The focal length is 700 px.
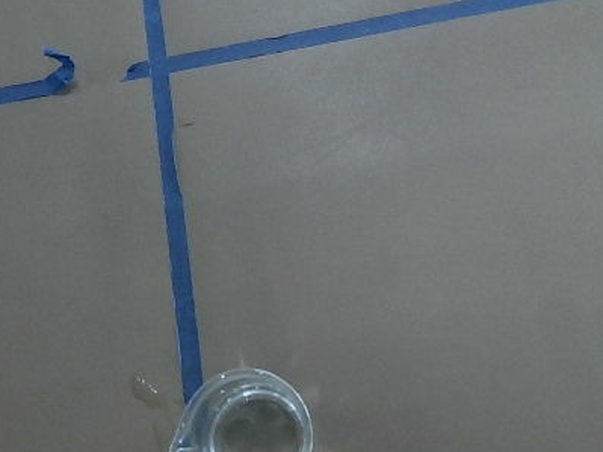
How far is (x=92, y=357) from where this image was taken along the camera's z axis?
1.082 ft

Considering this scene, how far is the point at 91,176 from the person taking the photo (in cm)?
36.0

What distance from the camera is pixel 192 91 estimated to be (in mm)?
372

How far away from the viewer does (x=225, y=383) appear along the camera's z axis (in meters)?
0.321

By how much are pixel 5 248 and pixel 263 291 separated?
0.440ft

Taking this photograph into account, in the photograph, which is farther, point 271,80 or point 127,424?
point 271,80

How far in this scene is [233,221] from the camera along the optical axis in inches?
13.69

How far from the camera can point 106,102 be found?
37.3 centimetres

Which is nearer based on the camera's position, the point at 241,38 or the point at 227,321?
the point at 227,321

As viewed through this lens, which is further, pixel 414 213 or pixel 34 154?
pixel 34 154

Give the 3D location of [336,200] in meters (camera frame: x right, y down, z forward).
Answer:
(0.017, -0.013, 0.348)

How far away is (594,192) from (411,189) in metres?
0.087

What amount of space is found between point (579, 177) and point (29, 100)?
0.288m

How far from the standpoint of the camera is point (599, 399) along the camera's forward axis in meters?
0.312

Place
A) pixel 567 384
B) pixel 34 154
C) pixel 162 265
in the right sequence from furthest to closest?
1. pixel 34 154
2. pixel 162 265
3. pixel 567 384

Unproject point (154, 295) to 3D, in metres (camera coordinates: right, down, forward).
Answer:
(-0.071, 0.034, 0.338)

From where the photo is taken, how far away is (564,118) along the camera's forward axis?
1.164 ft

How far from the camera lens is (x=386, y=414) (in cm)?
31.4

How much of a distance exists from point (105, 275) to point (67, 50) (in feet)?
0.438

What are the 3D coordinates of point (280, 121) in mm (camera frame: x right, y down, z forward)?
(-11, -54, 364)

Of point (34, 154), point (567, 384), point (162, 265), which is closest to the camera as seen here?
point (567, 384)

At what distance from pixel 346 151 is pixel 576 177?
0.112 meters

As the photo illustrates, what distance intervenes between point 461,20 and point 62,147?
0.222 meters
